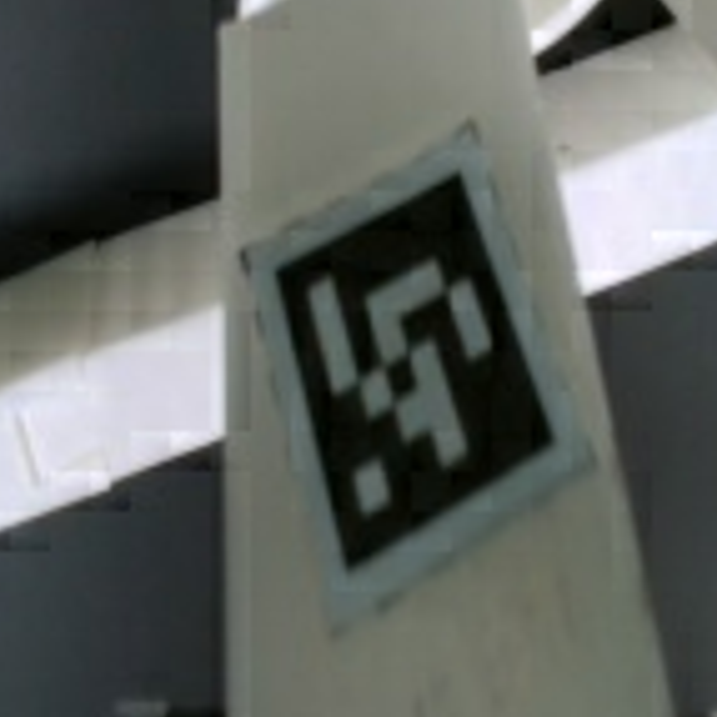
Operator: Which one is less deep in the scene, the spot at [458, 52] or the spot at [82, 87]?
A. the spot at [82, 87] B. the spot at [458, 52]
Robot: B
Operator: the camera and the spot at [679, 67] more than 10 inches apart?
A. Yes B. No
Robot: B
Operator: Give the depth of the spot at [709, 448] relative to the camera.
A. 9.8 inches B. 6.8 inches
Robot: A
